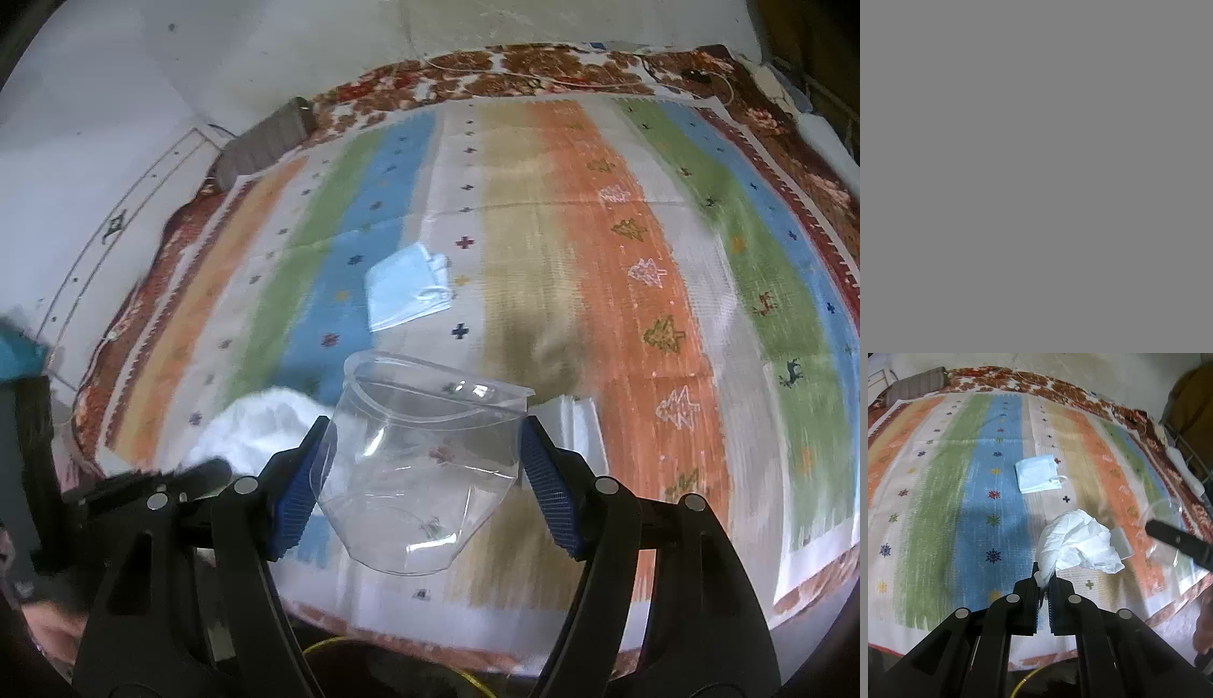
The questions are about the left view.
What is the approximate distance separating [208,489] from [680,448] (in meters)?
0.32

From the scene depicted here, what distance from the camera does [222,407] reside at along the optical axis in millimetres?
345

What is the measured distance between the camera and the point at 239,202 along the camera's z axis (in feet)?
2.41

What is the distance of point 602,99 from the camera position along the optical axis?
19.27 inches

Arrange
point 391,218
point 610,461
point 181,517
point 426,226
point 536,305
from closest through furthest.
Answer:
point 181,517, point 610,461, point 536,305, point 426,226, point 391,218

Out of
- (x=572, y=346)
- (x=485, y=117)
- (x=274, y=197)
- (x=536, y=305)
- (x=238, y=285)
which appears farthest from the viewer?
(x=274, y=197)

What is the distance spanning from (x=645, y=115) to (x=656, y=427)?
1.990 ft

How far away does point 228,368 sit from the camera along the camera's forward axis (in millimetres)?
380

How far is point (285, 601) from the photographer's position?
21.0 cm

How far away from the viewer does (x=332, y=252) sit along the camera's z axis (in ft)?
1.44

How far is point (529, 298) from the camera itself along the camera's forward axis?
29.8cm

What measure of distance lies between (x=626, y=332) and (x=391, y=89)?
93.0 centimetres

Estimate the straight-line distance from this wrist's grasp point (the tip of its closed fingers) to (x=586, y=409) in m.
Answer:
0.15

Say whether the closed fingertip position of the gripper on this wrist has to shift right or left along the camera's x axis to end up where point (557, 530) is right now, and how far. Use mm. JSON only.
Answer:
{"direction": "right", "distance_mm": 35}

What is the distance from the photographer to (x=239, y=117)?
0.96m

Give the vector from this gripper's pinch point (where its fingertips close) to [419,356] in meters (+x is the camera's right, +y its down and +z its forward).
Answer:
(-0.008, -0.022, 0.174)

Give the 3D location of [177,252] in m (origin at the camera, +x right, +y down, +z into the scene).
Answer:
(-0.708, -0.252, 0.722)

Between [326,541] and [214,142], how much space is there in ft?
4.96

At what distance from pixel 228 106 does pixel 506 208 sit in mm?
1314

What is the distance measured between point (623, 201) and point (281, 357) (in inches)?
17.62

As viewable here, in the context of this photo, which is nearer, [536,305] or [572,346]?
[572,346]

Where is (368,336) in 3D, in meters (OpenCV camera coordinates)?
(-0.059, -0.004, 0.335)

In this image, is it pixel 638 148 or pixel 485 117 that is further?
pixel 485 117

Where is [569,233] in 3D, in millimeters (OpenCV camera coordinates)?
(156, -116, 323)

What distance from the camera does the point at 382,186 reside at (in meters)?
0.49

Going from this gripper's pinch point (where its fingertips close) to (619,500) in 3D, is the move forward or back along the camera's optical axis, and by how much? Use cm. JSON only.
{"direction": "back", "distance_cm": 6.1}

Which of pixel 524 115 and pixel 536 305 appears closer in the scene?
pixel 536 305
